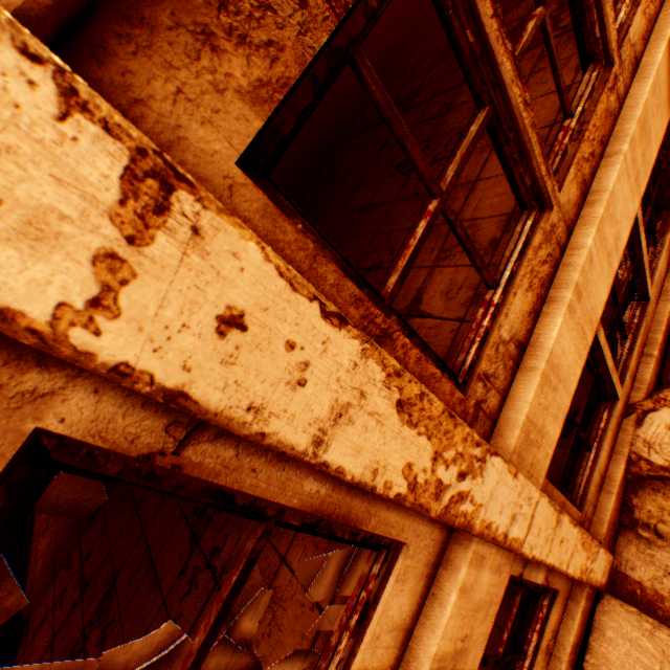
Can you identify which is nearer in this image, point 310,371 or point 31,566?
point 310,371

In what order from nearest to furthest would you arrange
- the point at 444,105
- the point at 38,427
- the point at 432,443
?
the point at 38,427 < the point at 432,443 < the point at 444,105

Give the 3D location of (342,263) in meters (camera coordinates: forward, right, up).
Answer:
(1.22, 0.03, 0.26)

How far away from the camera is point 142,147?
588 millimetres

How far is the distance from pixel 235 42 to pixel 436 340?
2297 millimetres

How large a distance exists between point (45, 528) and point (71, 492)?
75 centimetres

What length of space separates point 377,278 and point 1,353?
3.30 m

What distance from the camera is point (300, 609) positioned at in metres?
2.26

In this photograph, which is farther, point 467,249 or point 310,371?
point 467,249

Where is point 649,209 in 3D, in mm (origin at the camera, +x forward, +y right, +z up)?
(3951, 3710, 1476)

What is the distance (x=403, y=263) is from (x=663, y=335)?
4.97 meters

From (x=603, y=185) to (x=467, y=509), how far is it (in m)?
2.45

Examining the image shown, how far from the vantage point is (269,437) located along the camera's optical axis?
0.82 metres

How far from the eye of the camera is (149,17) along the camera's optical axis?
2.40 ft

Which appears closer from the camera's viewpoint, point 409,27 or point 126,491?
point 126,491

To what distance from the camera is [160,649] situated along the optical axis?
2.88 m

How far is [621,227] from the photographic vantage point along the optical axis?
2639 millimetres

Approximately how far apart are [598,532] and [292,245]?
4767 millimetres

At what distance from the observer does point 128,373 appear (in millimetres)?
619

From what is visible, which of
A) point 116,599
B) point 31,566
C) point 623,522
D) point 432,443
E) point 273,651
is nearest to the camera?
point 432,443

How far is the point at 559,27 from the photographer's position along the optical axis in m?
3.99

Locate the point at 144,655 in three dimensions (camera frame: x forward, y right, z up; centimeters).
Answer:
(296, -168, -283)

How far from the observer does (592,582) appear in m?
3.32
